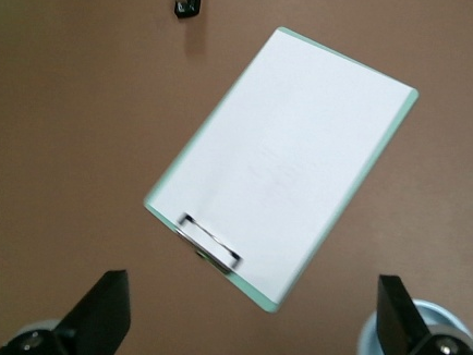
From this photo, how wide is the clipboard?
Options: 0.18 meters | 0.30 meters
0.30 meters

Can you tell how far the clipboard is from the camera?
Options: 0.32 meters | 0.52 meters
0.52 meters

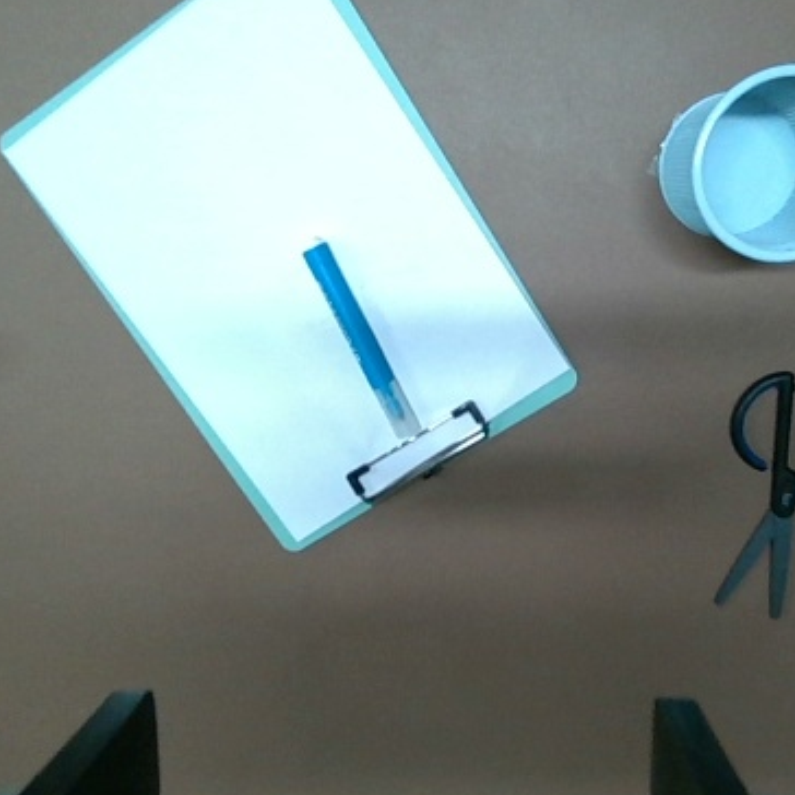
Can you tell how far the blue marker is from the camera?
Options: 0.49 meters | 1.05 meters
0.49 meters

